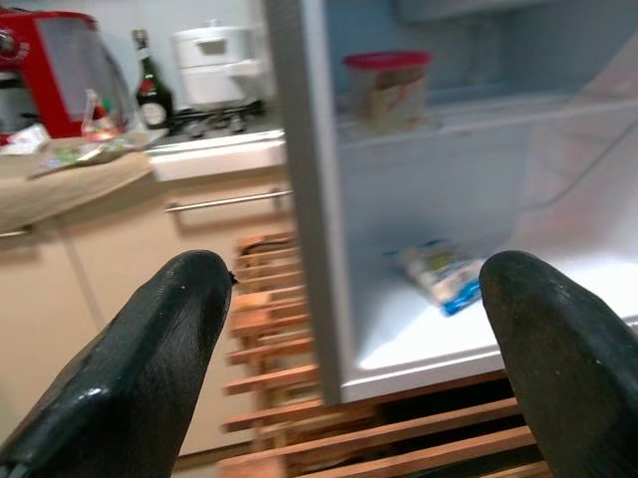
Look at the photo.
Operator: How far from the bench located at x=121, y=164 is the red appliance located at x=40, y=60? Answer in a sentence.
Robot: A straight line from the red appliance located at x=40, y=60 to the bench located at x=121, y=164 would be 415 mm long.
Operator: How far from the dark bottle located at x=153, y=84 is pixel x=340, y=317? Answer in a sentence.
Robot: A straight line from pixel x=340, y=317 to the dark bottle located at x=153, y=84 would be 899 mm long.
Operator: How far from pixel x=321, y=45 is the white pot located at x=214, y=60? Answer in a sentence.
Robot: A straight line from the white pot located at x=214, y=60 to pixel x=321, y=45 would be 832 mm long.
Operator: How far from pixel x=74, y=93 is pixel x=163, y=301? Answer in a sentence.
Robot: A straight line from pixel x=163, y=301 to pixel x=74, y=93 would be 1047 mm long.
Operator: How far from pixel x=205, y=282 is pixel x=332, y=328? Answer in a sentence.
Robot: A straight line from pixel x=332, y=328 to pixel x=205, y=282 would be 265 mm long.
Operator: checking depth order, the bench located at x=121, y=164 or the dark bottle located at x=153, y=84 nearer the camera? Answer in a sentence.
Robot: From the camera's viewpoint, the closer of the bench located at x=121, y=164 and the dark bottle located at x=153, y=84 is the bench.
